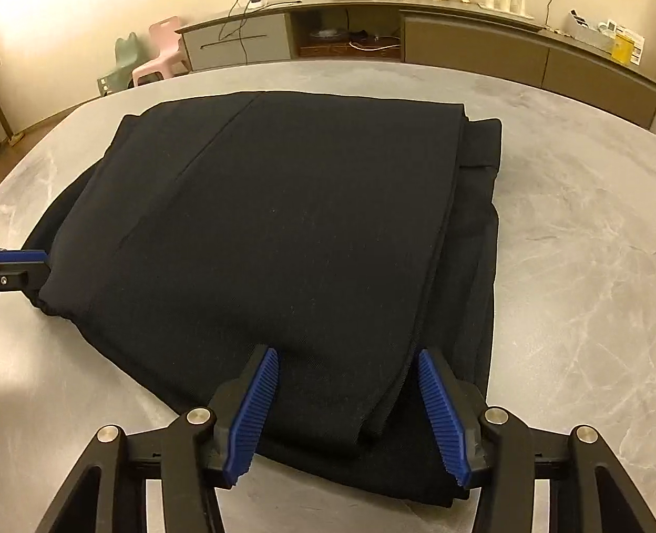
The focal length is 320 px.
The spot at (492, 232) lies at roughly 148 mm from the camera.
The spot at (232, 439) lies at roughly 64 mm from the camera.
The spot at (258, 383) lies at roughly 89 mm from the camera.
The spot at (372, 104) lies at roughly 204 mm from the camera.
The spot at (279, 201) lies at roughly 156 mm from the camera.
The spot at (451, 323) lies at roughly 122 mm from the camera.
